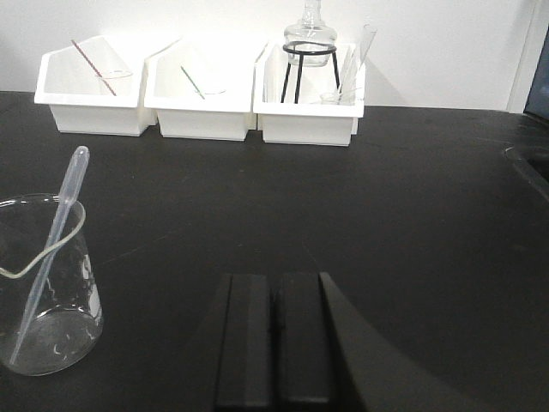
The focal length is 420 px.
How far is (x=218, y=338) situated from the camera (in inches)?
3.39

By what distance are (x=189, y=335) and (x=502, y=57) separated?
72.2cm

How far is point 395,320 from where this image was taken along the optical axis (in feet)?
1.071

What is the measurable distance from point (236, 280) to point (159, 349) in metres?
0.216

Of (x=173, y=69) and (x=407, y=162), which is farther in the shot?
(x=173, y=69)

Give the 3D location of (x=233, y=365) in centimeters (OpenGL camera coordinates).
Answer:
(-0.7, -3.2, -7.8)

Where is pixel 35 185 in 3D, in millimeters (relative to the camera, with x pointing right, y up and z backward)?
(-280, 9, -501)

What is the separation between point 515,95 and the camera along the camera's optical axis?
2.520ft

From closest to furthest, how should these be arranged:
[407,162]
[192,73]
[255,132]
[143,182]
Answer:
[143,182]
[407,162]
[255,132]
[192,73]

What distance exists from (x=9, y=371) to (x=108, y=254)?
0.132 meters

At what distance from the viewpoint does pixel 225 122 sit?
2.038 feet

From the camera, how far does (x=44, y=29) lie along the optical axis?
785mm

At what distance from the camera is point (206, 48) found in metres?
0.768

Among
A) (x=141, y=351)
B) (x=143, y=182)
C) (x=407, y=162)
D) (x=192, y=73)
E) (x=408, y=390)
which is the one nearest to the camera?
(x=408, y=390)

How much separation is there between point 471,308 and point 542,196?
0.819ft

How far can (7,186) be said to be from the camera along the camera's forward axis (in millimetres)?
497

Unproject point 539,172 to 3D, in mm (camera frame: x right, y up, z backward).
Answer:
(354, 27, -567)

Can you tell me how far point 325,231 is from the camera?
1.424ft

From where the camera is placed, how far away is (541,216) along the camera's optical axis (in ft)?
1.534

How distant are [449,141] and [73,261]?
0.580m

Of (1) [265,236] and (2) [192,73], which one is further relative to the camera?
(2) [192,73]

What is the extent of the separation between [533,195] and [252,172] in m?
0.342

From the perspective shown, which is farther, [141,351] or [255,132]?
[255,132]
